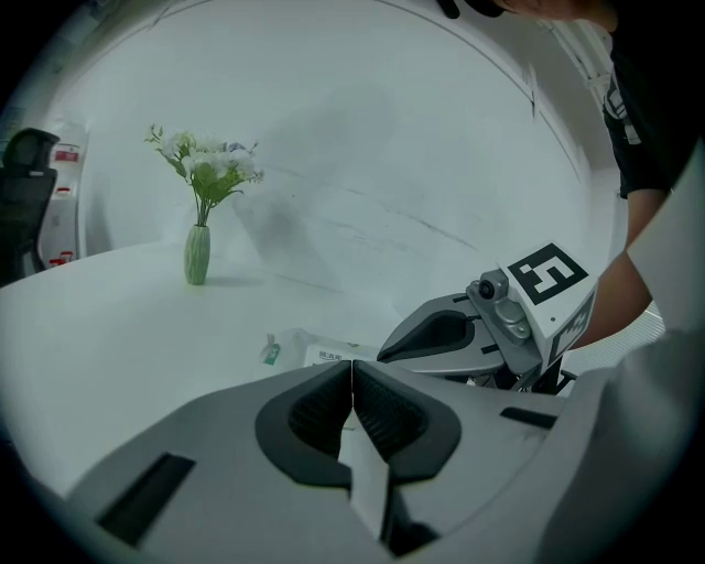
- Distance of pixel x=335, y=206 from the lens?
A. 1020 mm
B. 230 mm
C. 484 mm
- C.
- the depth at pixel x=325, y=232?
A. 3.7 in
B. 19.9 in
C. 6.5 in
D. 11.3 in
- B.
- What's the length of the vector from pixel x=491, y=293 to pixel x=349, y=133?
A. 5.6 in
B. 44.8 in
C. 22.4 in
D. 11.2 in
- C.
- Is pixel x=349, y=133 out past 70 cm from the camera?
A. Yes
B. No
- B.
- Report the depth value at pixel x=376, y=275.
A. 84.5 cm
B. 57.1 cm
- B.
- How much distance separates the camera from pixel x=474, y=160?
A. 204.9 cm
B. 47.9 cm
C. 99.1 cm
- B.
